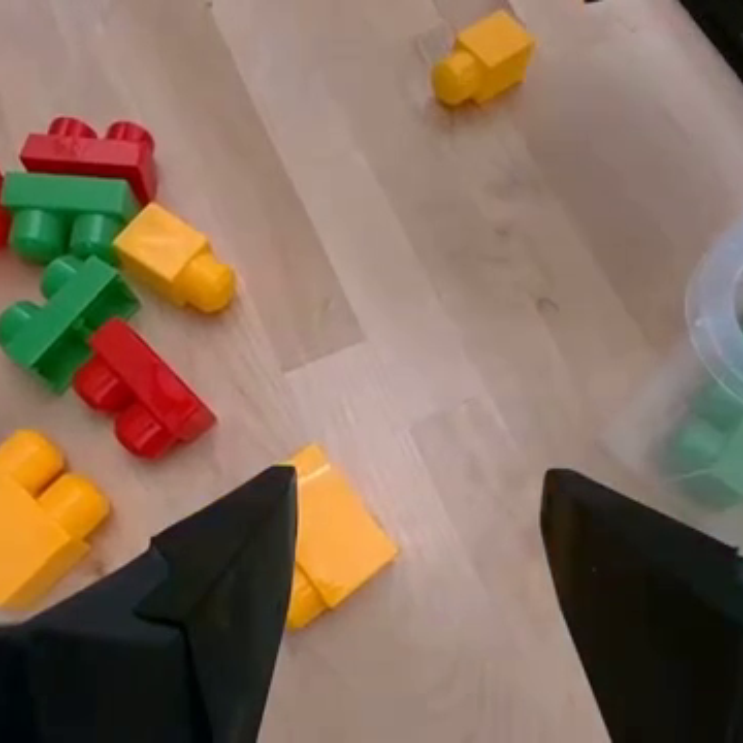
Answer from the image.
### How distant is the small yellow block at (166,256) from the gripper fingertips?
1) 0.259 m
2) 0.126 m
1)

